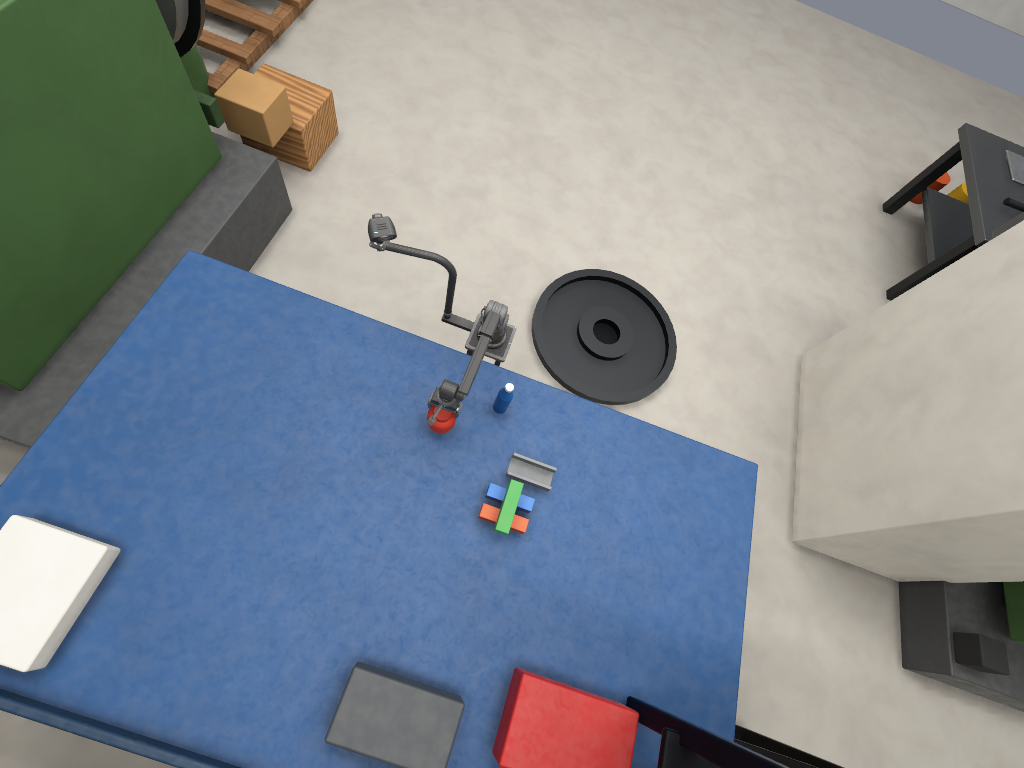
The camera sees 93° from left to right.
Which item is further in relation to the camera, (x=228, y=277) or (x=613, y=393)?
(x=613, y=393)

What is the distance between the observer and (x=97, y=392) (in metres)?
1.732

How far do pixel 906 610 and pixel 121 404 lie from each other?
13.850 ft

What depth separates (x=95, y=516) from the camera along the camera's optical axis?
1584mm

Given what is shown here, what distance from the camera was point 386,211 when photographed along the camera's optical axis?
11.368ft

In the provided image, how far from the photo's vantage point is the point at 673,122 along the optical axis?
4.480m

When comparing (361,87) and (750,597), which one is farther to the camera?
(361,87)

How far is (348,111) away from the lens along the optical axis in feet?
12.357

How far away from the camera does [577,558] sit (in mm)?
1828

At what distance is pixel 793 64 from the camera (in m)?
5.265

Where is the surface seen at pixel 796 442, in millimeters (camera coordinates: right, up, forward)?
(1971, -405, 3368)

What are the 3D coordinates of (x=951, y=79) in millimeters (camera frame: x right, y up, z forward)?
(5254, 3640, 5810)

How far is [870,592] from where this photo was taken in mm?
3038

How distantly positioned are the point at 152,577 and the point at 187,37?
8.961ft

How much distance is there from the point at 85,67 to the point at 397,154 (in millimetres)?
2022

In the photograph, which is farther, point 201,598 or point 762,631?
point 762,631

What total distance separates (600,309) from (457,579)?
88.18 inches

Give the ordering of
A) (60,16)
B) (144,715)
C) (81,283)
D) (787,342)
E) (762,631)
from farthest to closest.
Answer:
(787,342) → (762,631) → (81,283) → (60,16) → (144,715)

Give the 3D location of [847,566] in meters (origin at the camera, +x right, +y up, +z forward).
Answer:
(2.124, -1.155, 3.077)

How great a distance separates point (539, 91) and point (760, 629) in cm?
443.1

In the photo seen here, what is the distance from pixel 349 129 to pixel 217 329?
2.486m

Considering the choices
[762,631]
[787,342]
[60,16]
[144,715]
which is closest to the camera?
[144,715]

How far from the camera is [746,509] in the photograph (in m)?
2.041
